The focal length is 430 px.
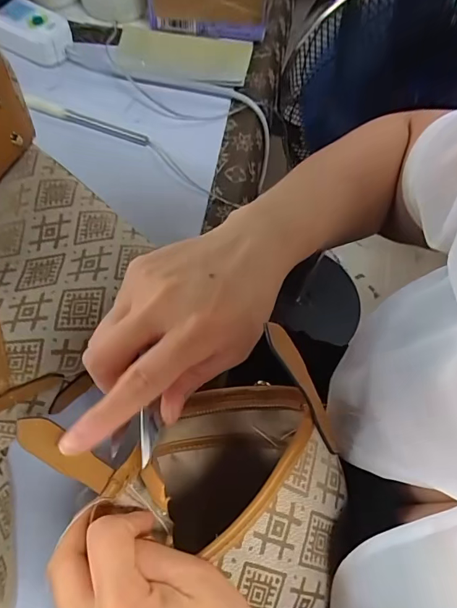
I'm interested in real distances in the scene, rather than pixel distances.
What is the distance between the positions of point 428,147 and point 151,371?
26.5 cm

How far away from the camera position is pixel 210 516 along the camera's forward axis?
29.7 cm

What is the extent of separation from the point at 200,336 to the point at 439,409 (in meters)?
0.13

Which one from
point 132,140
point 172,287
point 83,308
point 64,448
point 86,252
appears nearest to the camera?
point 64,448

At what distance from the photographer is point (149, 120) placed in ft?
1.65

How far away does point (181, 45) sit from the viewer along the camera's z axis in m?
0.55

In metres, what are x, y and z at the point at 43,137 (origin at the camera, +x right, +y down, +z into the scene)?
(-0.205, -0.174, 0.493)

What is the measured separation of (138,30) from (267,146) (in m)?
0.20

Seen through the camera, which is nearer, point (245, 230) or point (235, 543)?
point (235, 543)

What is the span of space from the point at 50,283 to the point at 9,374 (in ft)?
0.24

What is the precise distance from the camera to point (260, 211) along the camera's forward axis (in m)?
0.28

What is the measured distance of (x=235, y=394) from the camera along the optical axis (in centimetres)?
30.0

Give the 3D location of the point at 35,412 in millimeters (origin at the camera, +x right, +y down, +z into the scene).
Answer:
(-138, 80, 287)

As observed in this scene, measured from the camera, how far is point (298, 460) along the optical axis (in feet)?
0.74

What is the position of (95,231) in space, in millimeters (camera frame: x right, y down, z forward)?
(-104, -51, 336)

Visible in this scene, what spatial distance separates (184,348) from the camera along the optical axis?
0.21m

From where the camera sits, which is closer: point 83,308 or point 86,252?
point 83,308

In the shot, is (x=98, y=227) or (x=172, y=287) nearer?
(x=172, y=287)

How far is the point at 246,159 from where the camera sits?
1.573 ft

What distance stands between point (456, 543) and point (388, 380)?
0.09 metres

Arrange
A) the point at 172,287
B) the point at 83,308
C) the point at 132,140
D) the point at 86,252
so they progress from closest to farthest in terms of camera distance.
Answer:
the point at 172,287, the point at 83,308, the point at 86,252, the point at 132,140

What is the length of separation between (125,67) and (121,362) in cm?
43.0

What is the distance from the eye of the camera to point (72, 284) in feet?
0.99
